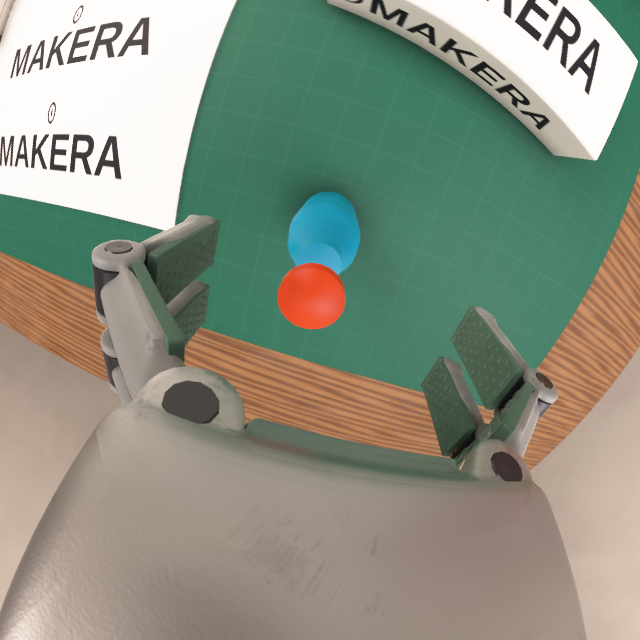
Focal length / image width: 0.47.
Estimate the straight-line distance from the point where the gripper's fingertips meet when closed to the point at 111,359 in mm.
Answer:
90

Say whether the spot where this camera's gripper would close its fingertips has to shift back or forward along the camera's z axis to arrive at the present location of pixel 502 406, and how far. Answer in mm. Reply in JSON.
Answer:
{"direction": "back", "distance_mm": 40}

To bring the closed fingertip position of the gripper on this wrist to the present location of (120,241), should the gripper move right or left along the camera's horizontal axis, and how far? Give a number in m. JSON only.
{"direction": "left", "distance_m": 0.062}

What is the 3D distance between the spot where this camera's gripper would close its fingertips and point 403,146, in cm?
27.8

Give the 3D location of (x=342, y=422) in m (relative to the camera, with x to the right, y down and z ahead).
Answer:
(0.043, 0.194, 0.541)

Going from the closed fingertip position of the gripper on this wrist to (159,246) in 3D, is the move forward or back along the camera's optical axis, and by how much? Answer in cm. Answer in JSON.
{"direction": "back", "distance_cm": 5.0}

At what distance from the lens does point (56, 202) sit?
33.9 centimetres

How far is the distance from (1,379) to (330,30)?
2246 mm

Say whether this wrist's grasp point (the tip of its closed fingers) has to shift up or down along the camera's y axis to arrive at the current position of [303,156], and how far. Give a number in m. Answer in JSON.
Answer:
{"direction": "up", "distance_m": 0.189}

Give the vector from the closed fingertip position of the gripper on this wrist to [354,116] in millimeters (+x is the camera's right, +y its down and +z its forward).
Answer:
(33, -231, 157)

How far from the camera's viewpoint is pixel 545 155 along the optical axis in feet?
0.899

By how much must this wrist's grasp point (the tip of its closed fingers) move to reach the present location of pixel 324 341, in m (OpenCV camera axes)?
(0.000, 0.035, 0.315)

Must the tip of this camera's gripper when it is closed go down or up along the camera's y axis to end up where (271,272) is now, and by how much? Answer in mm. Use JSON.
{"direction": "up", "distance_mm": 61}

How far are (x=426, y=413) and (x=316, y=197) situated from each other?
1.411 ft

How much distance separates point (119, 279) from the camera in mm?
62

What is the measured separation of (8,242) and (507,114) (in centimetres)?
92.9

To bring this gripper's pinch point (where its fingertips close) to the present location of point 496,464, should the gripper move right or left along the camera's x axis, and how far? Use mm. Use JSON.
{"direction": "right", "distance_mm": 26}

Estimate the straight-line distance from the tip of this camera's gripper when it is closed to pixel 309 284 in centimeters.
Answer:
2.6

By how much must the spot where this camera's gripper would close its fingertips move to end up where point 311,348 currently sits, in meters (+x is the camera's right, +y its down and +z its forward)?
(-0.019, 0.047, 0.323)

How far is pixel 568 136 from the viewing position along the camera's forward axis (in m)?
0.201
